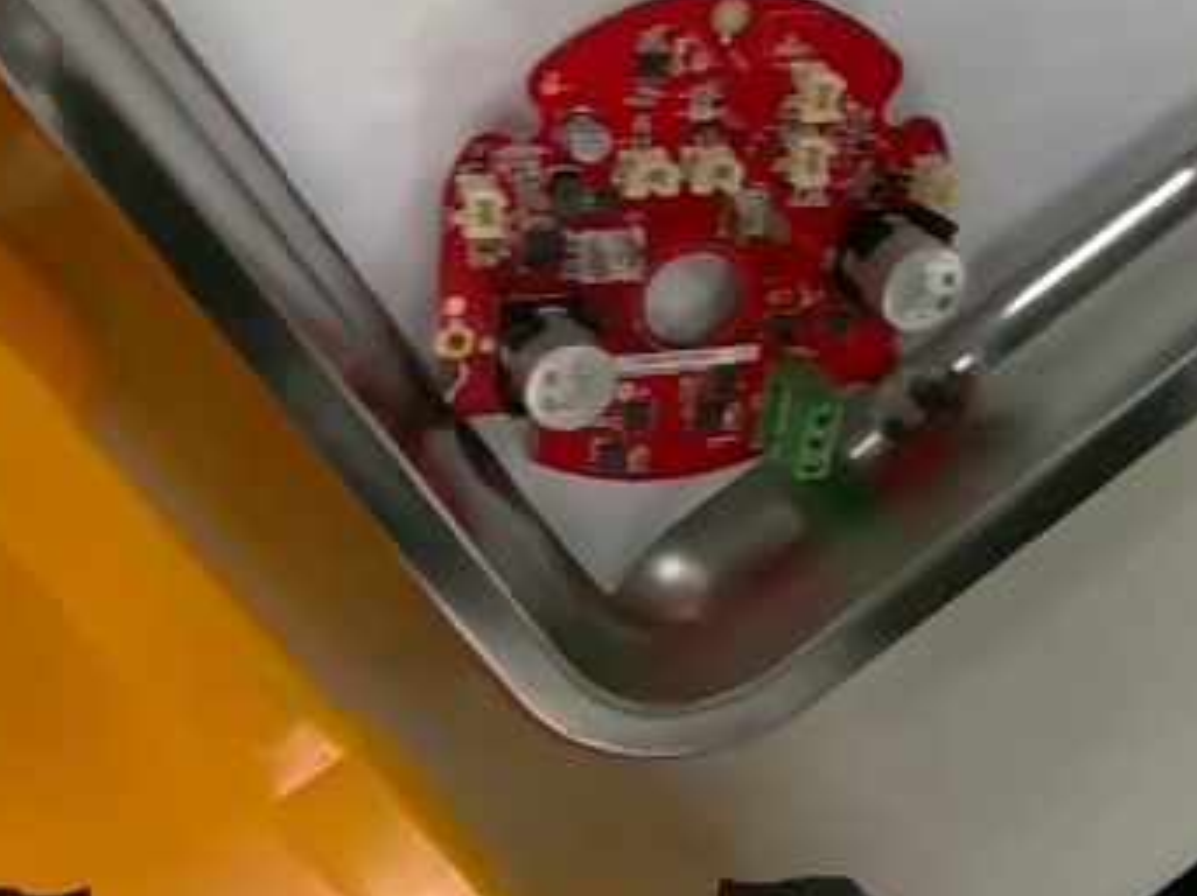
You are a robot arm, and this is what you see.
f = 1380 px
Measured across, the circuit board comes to 8.6 cm.
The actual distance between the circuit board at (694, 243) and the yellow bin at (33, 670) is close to 13.6 cm.
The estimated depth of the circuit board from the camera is 23.2 cm.
